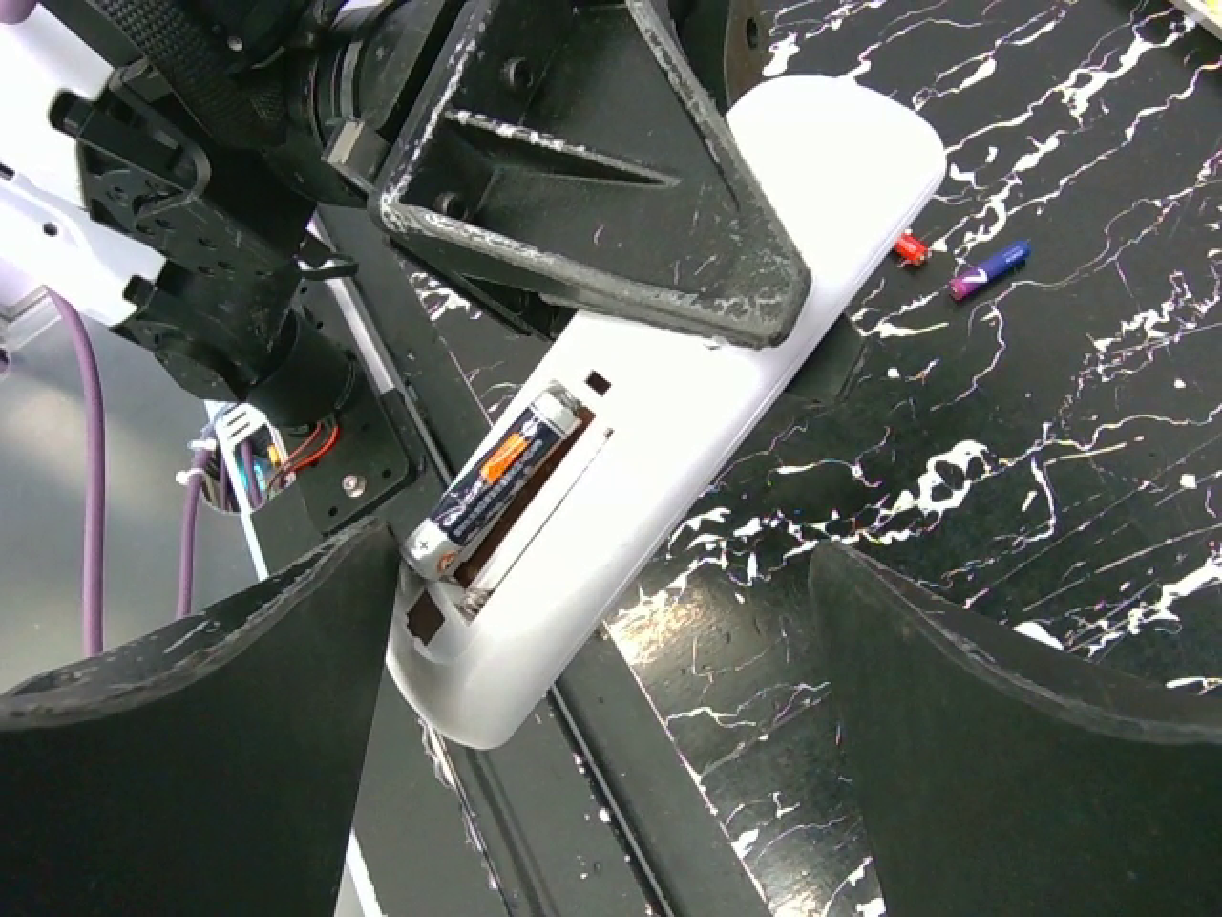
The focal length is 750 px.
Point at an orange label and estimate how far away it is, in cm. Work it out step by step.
Position in the image: (503, 459)
Edge pixels: (485, 477), (524, 438)
Apparent size = √((524 − 485)² + (477 − 438)²) = 55 px
True size ≈ 1.1 cm
Depth = focal length × true size ÷ apparent size = 750 × 1.1 ÷ 55 = 15.0 cm
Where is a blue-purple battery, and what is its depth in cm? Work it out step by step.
Position in the image: (1012, 256)
Edge pixels: (950, 293), (1029, 246)
Apparent size = √((1029 − 950)² + (293 − 246)²) = 92 px
True size ≈ 4.7 cm
Depth = focal length × true size ÷ apparent size = 750 × 4.7 ÷ 92 = 38.3 cm
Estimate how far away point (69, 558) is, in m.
0.51
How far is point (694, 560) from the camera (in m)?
0.38
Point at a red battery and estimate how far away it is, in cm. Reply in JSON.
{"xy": [919, 256], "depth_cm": 40.2}
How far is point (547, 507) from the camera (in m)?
0.14
